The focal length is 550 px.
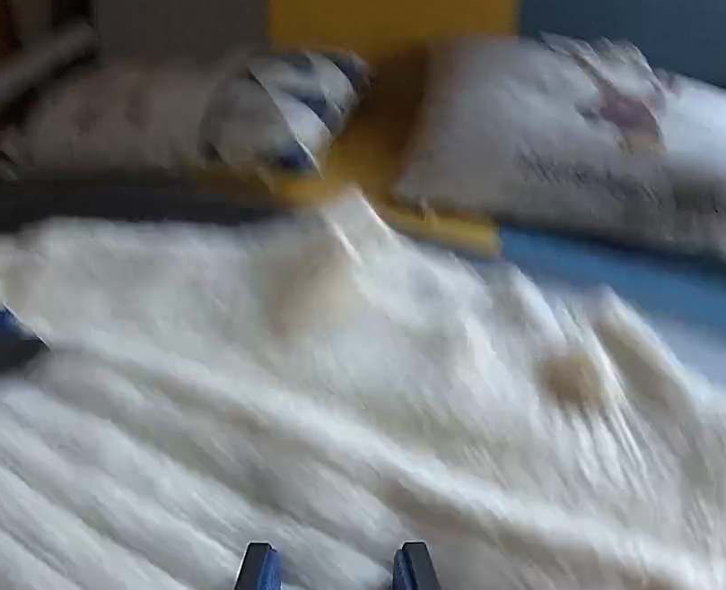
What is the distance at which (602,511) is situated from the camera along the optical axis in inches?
5.59

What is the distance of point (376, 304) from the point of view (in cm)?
21.0

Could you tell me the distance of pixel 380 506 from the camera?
0.13 meters

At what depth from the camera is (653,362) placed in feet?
0.59

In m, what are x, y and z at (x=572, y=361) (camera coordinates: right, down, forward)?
(0.074, 0.021, 0.186)

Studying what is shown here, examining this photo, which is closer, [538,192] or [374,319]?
[374,319]

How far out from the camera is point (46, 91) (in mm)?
822

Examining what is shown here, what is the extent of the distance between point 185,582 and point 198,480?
0.03 metres

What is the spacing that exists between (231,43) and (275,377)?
854 mm

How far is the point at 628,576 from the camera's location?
0.372ft

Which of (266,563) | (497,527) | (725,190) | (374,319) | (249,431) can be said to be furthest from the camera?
(725,190)

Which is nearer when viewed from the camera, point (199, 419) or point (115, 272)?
point (199, 419)

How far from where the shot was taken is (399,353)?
0.19 meters

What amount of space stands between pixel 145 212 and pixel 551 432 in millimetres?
299

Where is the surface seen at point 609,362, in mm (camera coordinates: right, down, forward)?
(89, 21, 184)

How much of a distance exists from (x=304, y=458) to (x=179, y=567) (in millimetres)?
45

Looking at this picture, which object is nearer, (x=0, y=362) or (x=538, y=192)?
(x=0, y=362)

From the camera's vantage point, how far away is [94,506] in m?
0.13

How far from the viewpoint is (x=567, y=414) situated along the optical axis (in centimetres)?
17.2

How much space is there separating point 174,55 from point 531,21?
599 millimetres

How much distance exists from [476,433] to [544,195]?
0.48 meters

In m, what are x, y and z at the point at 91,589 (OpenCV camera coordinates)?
(-0.068, 0.070, 0.111)

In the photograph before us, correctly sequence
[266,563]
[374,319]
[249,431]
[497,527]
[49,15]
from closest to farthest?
[266,563] < [497,527] < [249,431] < [374,319] < [49,15]
